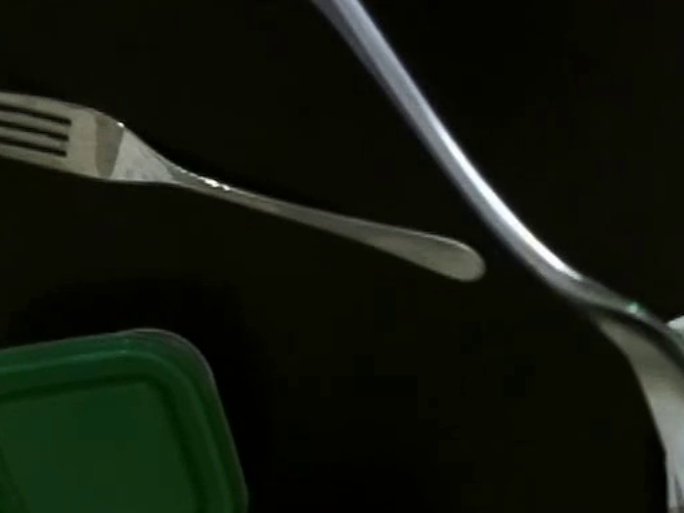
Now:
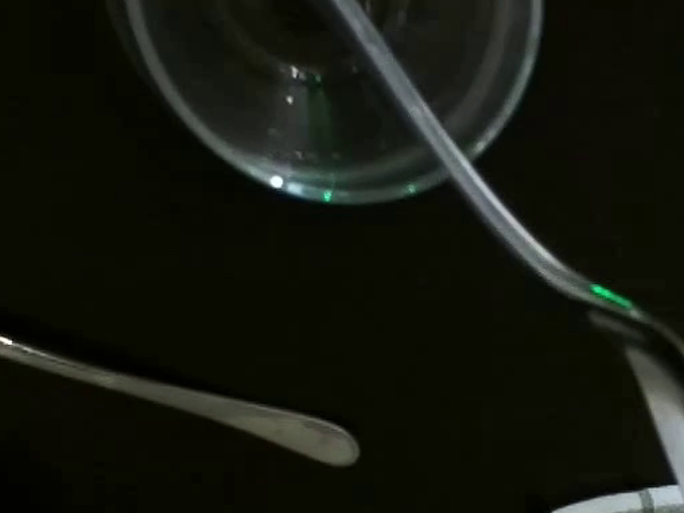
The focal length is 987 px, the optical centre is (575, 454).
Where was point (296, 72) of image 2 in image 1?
out of view
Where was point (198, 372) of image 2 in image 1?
[345, 199]
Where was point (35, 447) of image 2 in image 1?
[224, 273]
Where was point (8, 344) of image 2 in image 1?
[193, 178]
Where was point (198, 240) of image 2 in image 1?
[335, 78]
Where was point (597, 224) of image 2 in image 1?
[683, 33]
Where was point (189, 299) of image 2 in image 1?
[332, 133]
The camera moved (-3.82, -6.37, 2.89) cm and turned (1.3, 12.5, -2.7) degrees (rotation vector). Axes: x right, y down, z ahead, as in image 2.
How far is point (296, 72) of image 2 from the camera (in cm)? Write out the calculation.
In image 1: out of view, so can't triangulate
Depth by eye ≈ 24.8 cm
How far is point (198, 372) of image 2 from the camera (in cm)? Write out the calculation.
In image 1: (345, 199)
Lens distortion: small
Without the rotation = (345, 199) rotated by (-1.3, -12.5, 2.7) degrees = (117, 187)
Shift in y = 187 − 372 = -185 px
Pixels from centre = 187 − 454 = -267 px
Depth = (focal length × move down − pixels from centre × move ahead) ÷ shift = (987 × (-6.37) − (-267) × 2.89) ÷ (-185) = (-6287.19 − (-771.63)) ÷ (-185) = -5515.56 ÷ (-185) = 29.8 cm
